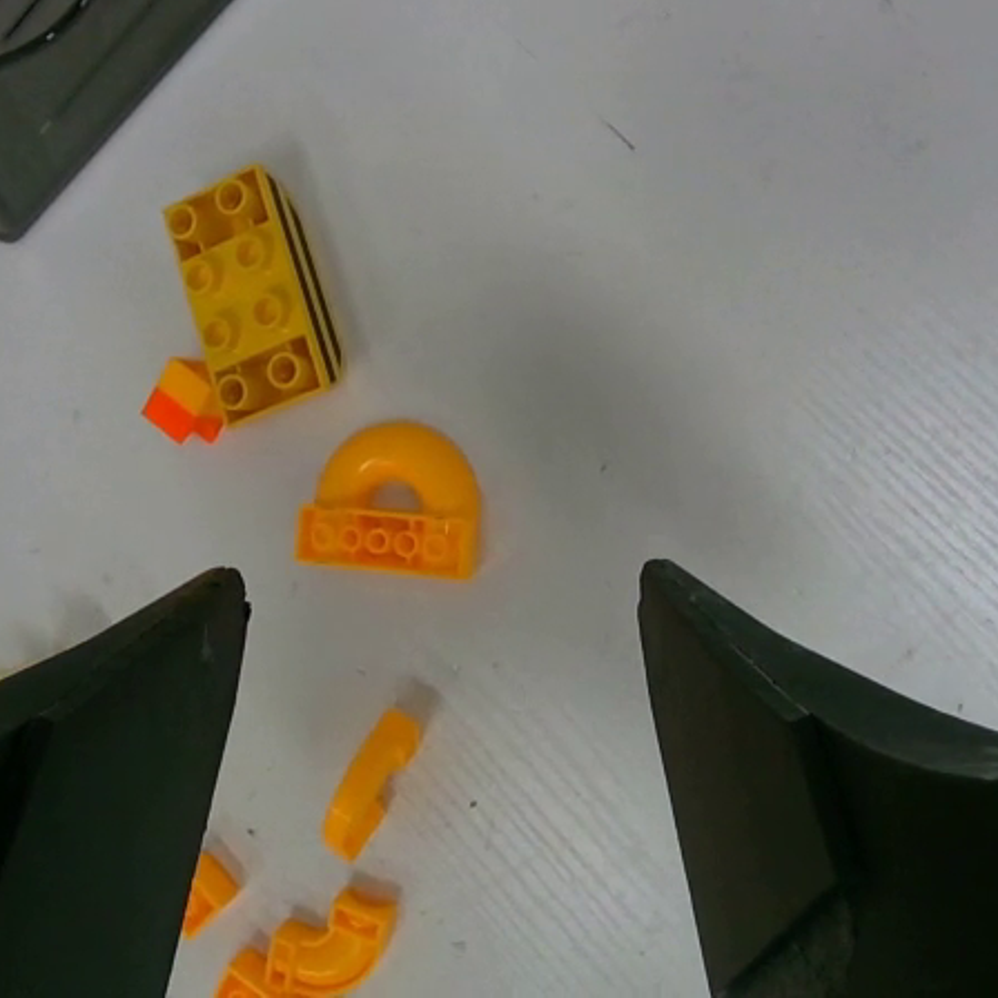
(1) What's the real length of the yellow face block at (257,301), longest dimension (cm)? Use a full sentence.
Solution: The estimate for the length of the yellow face block at (257,301) is 6.0 centimetres.
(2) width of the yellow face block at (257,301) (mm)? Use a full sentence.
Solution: A grasp on the yellow face block at (257,301) requires a jaw opening of about 35 millimetres.
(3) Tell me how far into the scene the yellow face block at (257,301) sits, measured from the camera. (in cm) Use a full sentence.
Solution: Looking through the camera, the yellow face block at (257,301) is about 22.5 centimetres away.
